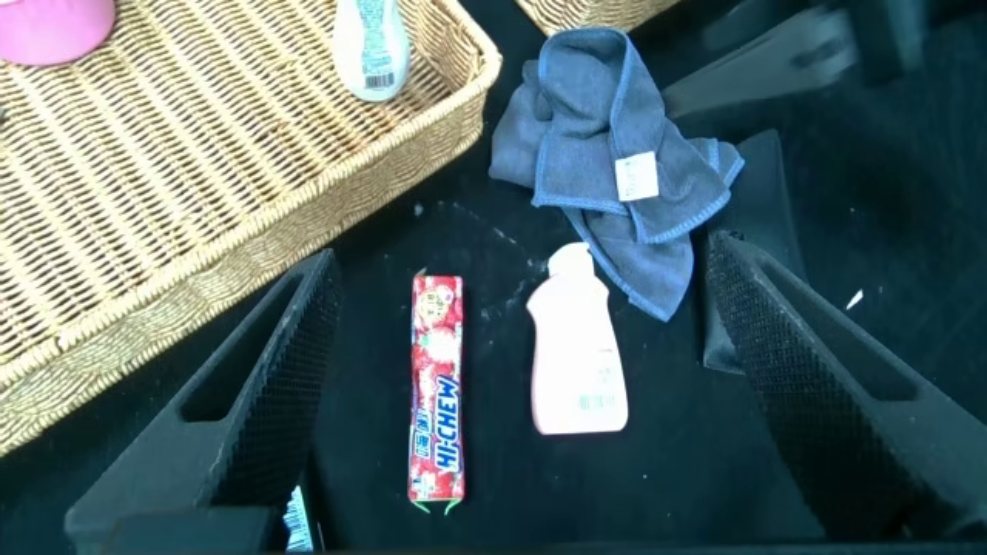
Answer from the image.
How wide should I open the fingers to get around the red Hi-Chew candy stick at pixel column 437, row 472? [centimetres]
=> around 3 cm
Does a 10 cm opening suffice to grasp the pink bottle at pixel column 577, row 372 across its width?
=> yes
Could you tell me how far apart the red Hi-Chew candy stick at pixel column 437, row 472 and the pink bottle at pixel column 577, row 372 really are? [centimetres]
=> around 9 cm
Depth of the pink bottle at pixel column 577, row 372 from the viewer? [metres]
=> around 0.28 m
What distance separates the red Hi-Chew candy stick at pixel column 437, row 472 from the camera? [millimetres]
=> around 266 mm
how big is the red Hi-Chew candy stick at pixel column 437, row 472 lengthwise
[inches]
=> around 5 in
